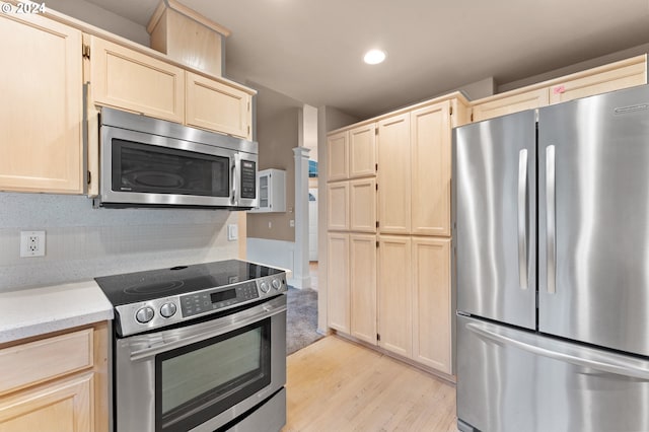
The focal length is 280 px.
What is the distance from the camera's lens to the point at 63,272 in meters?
1.50

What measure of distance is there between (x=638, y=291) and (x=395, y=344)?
5.65ft

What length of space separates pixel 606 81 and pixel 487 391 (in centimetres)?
211

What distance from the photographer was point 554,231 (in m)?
1.45

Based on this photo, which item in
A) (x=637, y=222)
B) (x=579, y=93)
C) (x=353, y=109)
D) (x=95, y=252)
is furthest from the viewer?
(x=353, y=109)

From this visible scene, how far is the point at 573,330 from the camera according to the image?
1.41m

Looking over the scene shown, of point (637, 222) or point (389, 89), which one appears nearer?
point (637, 222)

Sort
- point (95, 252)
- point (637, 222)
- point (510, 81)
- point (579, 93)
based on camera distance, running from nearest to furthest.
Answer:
point (637, 222)
point (95, 252)
point (579, 93)
point (510, 81)

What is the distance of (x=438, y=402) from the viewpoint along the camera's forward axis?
2.06 meters

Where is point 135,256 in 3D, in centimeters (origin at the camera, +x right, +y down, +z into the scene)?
(-119, 25, 176)

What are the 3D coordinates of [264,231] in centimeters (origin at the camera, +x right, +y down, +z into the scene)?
(-120, 31, 555)

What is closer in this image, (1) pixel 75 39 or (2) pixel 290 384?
(1) pixel 75 39

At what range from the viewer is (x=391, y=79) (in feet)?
8.43

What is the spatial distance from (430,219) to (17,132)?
250 cm

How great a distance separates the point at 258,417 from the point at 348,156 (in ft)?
7.60

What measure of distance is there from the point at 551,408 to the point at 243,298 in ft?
5.52

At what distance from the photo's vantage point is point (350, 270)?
294 centimetres

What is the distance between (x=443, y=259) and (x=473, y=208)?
2.06 feet

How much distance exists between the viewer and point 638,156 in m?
1.26

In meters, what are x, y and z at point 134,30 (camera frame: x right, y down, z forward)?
(-1.25, -1.21, 1.83)

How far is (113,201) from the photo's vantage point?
4.41 feet

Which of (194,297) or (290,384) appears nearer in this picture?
(194,297)

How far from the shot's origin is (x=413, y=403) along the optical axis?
6.73 ft
